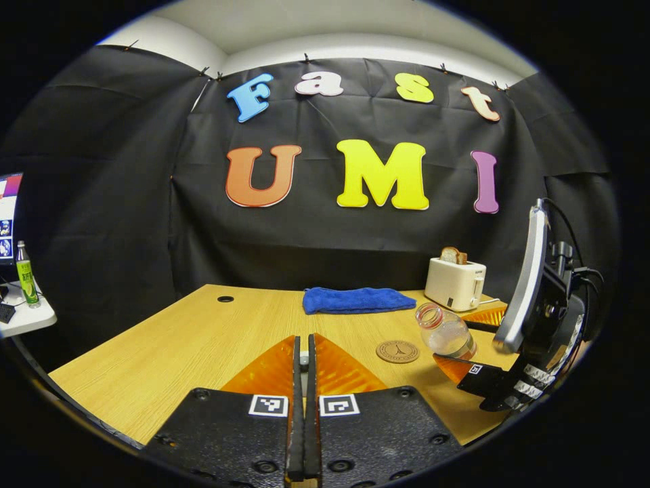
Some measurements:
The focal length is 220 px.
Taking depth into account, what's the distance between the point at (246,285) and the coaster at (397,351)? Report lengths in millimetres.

That's roughly 592 mm.

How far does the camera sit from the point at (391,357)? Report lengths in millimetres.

I'd estimate 333 mm.

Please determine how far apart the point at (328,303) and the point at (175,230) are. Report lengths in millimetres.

Approximately 659 mm.

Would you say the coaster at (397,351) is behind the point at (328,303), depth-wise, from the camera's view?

No

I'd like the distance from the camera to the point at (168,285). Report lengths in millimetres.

Approximately 648 mm.

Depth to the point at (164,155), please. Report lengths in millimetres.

607 mm from the camera.

